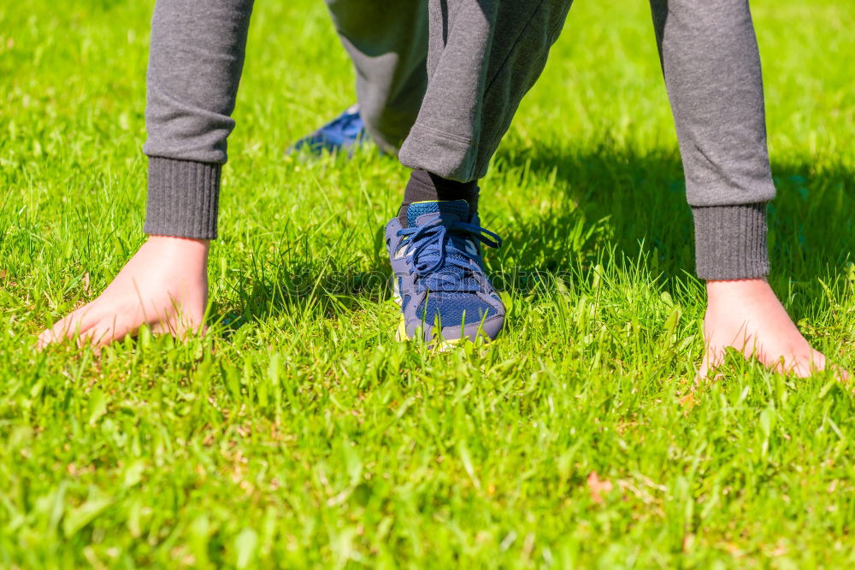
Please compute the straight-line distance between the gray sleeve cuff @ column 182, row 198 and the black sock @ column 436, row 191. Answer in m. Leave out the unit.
0.27

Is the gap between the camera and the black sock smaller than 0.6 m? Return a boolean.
False

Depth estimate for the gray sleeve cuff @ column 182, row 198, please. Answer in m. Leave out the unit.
1.08

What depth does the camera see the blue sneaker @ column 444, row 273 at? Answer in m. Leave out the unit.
1.18

